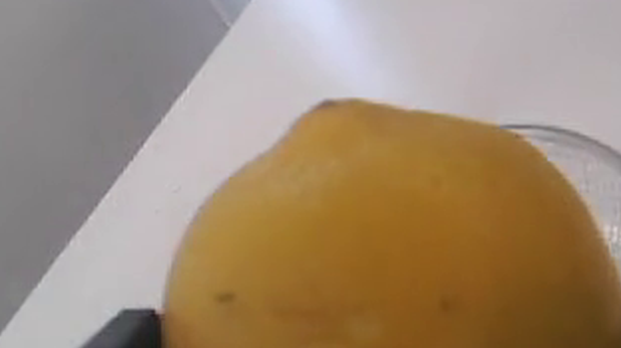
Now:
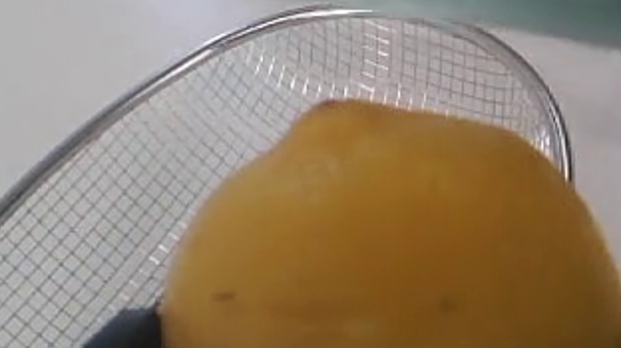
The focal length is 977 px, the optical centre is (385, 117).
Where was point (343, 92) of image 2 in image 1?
hidden
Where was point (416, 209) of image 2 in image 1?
moved
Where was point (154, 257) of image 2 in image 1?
out of view
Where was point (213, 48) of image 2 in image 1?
hidden
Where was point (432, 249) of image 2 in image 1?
moved
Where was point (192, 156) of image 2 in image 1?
hidden
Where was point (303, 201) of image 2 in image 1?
moved
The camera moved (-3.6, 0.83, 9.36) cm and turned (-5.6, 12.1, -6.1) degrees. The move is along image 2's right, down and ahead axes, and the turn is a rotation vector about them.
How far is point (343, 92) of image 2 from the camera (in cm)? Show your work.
Match in image 1: hidden, so can't triangulate
Depth by eye ≈ 40.7 cm
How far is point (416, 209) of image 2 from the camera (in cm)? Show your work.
Match in image 1: it moved, so can't triangulate
Depth by eye ≈ 10.0 cm
